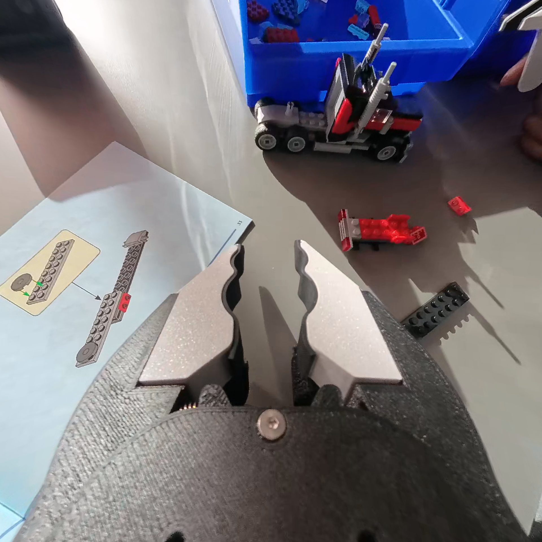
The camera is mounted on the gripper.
the spot at pixel [539, 454] camera range: 147 mm
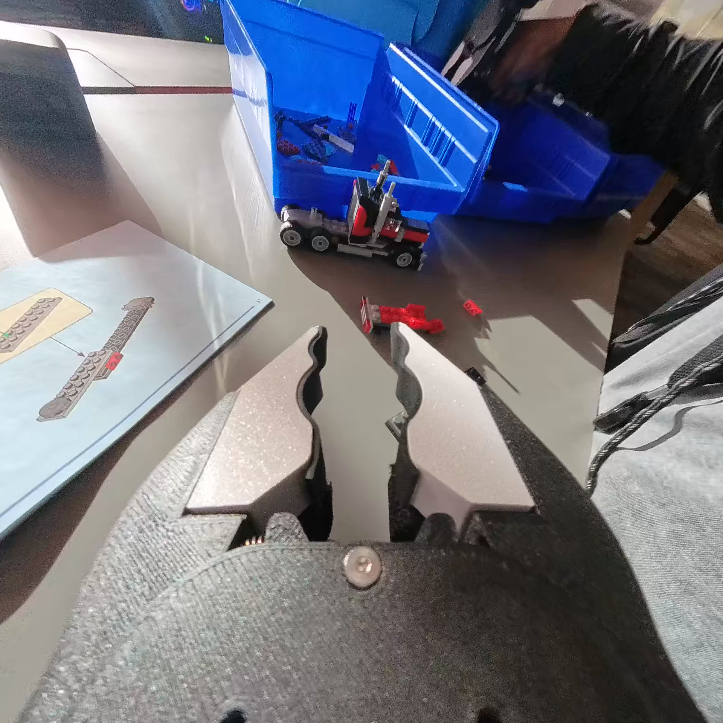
the spot at pixel [8, 540] camera range: 117 mm
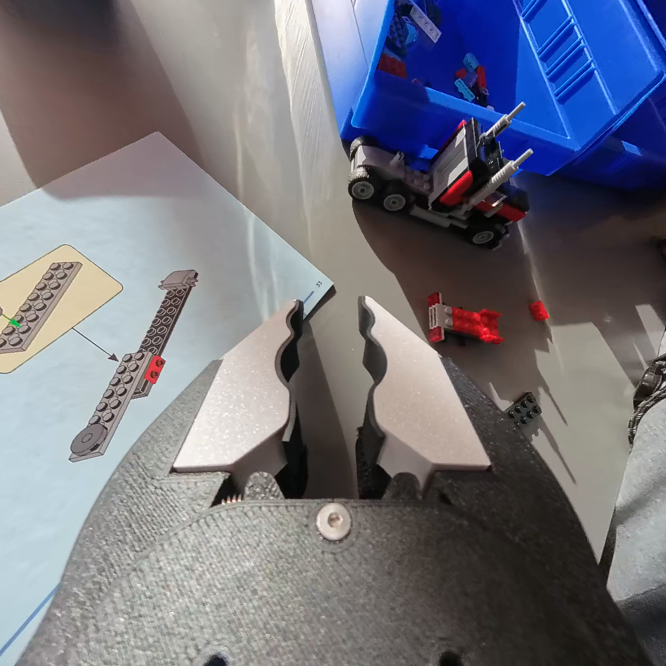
the spot at pixel [398, 215] camera range: 206 mm
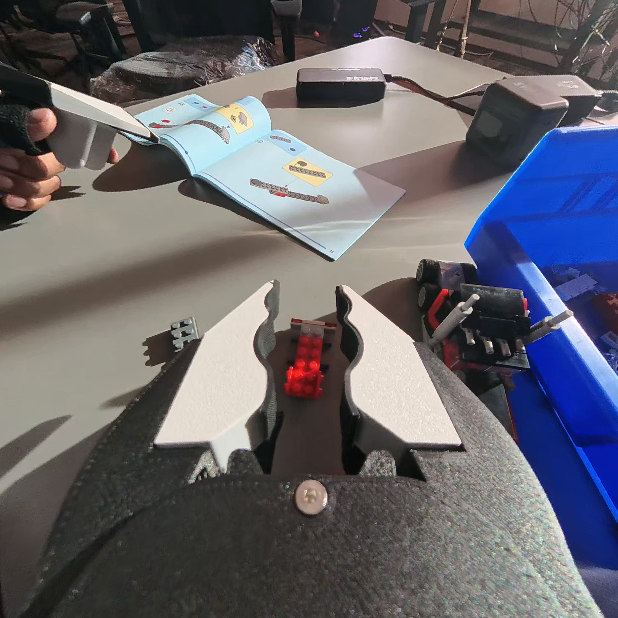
the spot at pixel [115, 551] camera range: 43 mm
